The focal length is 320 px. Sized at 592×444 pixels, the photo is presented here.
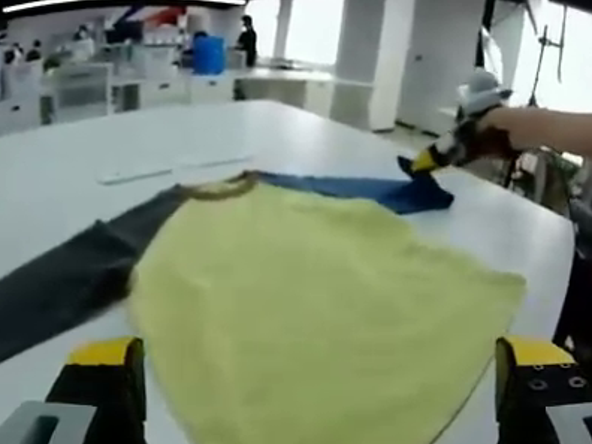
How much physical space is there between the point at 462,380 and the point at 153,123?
2.879ft

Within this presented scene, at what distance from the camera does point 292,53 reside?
5479 millimetres

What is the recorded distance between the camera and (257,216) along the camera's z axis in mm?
402

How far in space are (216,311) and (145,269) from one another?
0.092 meters

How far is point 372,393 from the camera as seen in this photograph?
0.197 meters

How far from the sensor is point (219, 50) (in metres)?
2.394

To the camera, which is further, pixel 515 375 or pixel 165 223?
pixel 165 223

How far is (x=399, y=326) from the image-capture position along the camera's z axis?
0.847 ft

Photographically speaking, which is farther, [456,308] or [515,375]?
[456,308]

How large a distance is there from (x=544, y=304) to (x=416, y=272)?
17.1cm

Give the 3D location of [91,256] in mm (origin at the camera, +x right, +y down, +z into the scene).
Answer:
(-219, 39, 288)

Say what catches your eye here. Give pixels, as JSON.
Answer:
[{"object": "table", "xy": [8, 186]}]

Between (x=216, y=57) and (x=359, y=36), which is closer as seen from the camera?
(x=216, y=57)

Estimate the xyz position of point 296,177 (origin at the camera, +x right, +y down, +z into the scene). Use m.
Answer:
(0.001, -0.076, 0.533)

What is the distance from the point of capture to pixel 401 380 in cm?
20.8

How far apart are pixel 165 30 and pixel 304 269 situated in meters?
6.710

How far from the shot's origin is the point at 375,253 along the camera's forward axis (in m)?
0.356

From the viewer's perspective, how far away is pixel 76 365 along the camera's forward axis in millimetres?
77
